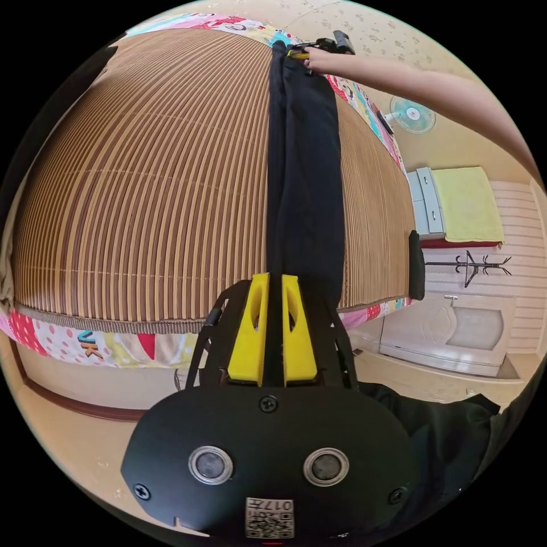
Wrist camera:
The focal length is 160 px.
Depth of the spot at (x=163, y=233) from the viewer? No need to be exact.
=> 18 cm.
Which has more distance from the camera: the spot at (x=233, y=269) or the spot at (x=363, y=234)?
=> The spot at (x=363, y=234).
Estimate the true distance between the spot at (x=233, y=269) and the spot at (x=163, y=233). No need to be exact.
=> 11 cm.
